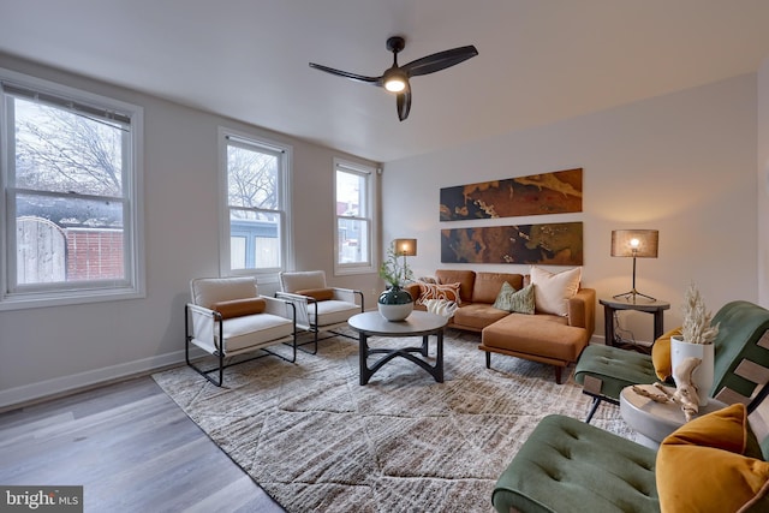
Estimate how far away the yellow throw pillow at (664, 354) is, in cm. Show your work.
Opposite edges: (676, 327), (664, 382)
Real size ≈ 31.0 cm
Size in the image = sqrt((676 - 664)^2 + (382 - 327)^2) = 56 px
Focal length ≈ 320 px
Depth = focal length * real size / size in the image = 320 * 31.0 / 56 = 177.1 cm
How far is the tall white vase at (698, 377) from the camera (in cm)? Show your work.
Opposite edges: (701, 343), (701, 406)
Real size ≈ 25.9 cm
Size in the image = 406 - 343 = 63 px
Depth = focal length * real size / size in the image = 320 * 25.9 / 63 = 131.6 cm
